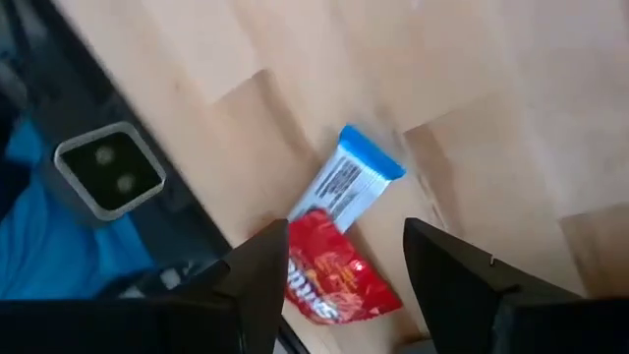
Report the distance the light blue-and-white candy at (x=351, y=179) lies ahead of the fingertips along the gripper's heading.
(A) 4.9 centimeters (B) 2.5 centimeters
(A)
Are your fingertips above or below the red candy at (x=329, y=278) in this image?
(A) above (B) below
(A)
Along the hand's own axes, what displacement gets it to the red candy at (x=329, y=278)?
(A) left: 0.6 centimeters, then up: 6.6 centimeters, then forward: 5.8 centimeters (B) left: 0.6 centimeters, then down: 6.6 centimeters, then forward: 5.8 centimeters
(B)
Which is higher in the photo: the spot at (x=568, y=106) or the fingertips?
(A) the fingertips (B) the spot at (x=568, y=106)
(B)
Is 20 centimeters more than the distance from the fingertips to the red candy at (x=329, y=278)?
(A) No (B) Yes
(B)
